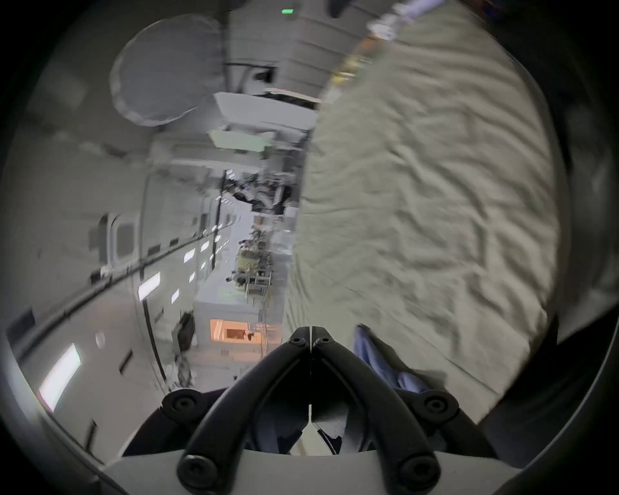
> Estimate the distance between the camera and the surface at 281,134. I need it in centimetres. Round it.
341
